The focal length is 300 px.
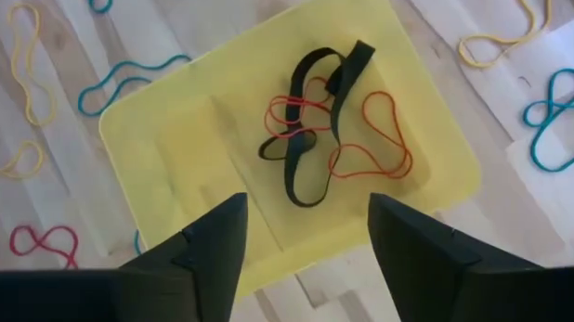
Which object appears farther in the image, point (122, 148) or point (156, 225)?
point (156, 225)

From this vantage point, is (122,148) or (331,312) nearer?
(122,148)

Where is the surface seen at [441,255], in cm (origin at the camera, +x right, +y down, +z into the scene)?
(3.5, 2.2, 6.9)

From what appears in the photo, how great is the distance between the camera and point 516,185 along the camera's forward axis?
0.265 metres

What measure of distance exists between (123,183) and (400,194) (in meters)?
0.239

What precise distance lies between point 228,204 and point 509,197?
0.274 m

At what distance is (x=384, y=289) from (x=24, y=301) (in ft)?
0.939

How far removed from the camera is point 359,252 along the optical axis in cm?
28.0

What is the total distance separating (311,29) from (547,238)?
28.2 centimetres

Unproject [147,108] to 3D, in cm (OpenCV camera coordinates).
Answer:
(-13.5, -5.1, 29.0)

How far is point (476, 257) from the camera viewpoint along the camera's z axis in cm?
6.5

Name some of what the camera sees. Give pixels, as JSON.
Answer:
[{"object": "black band", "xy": [314, 131]}]

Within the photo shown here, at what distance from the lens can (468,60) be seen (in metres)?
0.274

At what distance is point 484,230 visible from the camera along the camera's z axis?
266 millimetres

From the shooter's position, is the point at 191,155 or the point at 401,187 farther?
the point at 191,155

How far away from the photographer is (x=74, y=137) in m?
0.325

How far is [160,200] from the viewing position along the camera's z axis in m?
0.308

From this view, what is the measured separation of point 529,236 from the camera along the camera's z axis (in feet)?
0.856
